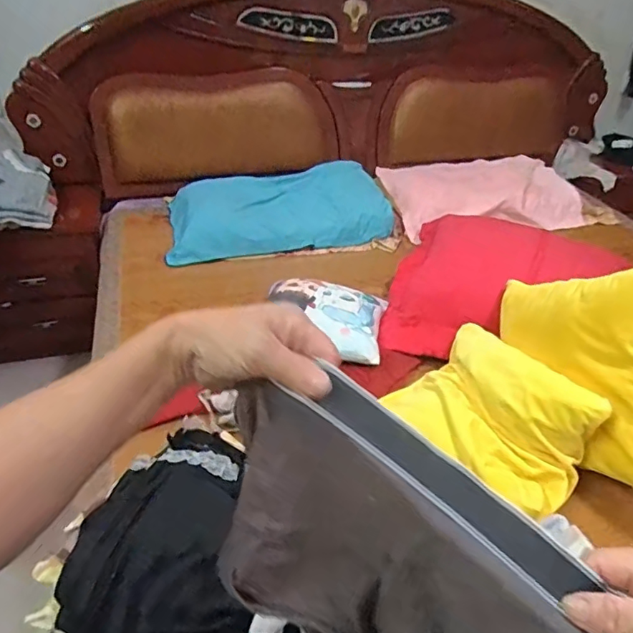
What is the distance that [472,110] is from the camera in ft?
6.38

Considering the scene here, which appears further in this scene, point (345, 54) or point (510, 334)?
point (345, 54)

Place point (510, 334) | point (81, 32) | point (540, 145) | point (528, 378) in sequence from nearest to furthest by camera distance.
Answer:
point (528, 378), point (510, 334), point (81, 32), point (540, 145)

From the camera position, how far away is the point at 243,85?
175.0 cm

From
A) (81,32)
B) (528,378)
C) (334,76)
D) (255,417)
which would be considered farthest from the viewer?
(334,76)

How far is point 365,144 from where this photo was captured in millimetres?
1859

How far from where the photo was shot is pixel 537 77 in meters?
1.94

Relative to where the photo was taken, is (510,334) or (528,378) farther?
(510,334)

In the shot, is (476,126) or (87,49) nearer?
(87,49)

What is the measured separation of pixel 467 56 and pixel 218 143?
939mm

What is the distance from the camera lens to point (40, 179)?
156.0 centimetres

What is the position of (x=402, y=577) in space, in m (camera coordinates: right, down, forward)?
(0.063, 0.193, 0.383)

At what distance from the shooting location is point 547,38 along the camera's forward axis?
1870mm

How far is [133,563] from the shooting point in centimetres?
65.2

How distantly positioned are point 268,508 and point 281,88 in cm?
168.3

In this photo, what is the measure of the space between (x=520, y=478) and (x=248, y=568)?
575 mm

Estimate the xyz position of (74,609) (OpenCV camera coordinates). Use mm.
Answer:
(-290, 351, 623)

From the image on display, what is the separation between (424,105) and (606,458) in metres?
1.45

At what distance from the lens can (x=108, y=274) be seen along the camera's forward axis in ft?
4.54

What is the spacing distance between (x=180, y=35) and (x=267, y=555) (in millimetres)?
1821

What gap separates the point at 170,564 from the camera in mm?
645

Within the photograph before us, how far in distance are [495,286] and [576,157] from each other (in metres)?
1.23

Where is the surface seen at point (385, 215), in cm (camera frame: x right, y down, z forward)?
(21.2, -31.1, 159.1)
